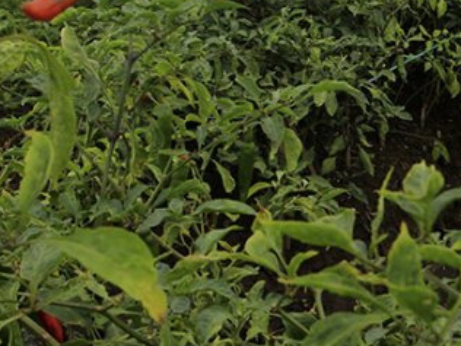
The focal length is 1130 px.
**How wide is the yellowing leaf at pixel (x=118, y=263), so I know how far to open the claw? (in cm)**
2.9 cm.

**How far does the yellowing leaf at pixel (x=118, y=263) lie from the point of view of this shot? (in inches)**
24.1 in.

